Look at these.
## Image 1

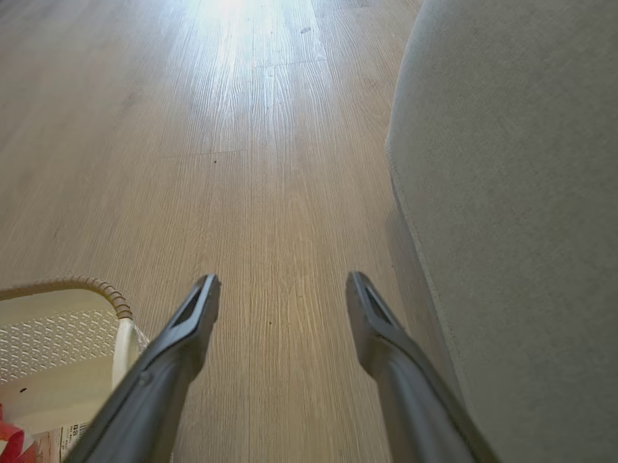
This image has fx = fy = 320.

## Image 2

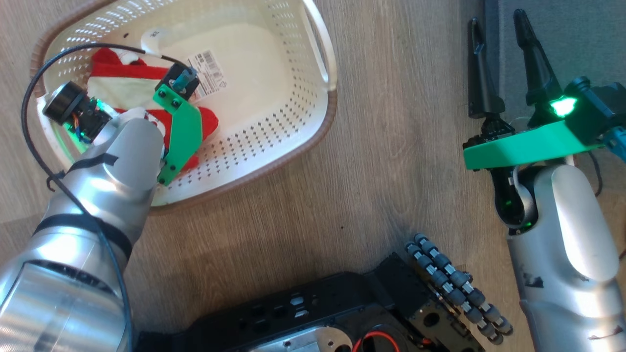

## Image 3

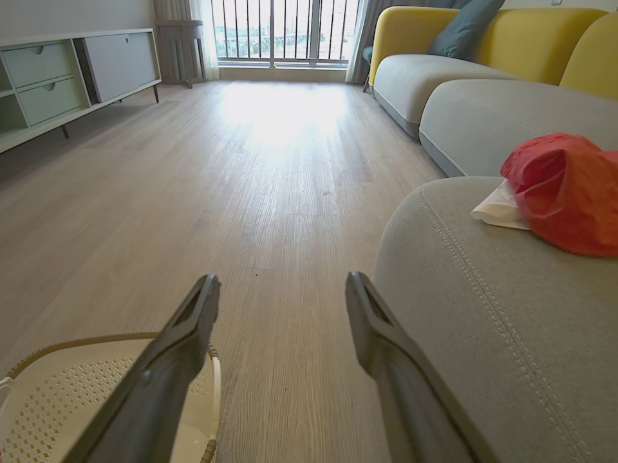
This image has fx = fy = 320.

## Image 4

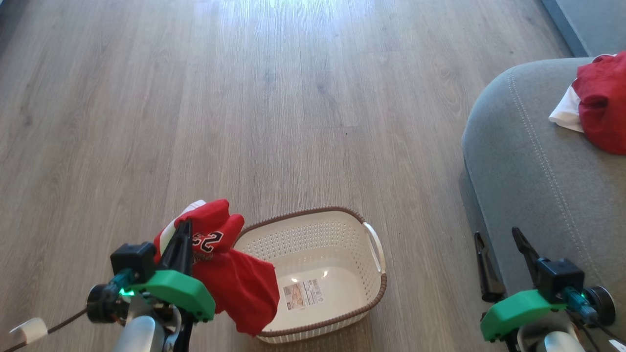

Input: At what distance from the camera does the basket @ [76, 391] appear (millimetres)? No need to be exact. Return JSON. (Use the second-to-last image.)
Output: {"estimate_mm": 455}
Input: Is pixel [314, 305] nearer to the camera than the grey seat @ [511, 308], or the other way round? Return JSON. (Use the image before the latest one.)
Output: {"estimate": "grey seat @ [511, 308]"}
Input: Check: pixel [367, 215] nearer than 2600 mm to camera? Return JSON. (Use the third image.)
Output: {"estimate": true}
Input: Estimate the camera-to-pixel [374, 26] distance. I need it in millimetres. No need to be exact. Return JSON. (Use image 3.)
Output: {"estimate_mm": 3214}
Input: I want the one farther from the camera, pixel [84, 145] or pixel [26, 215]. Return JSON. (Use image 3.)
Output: {"estimate": "pixel [84, 145]"}
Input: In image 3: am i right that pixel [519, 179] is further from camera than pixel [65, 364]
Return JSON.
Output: {"estimate": false}
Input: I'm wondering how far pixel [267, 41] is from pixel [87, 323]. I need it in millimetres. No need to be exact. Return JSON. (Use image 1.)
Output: {"estimate_mm": 816}
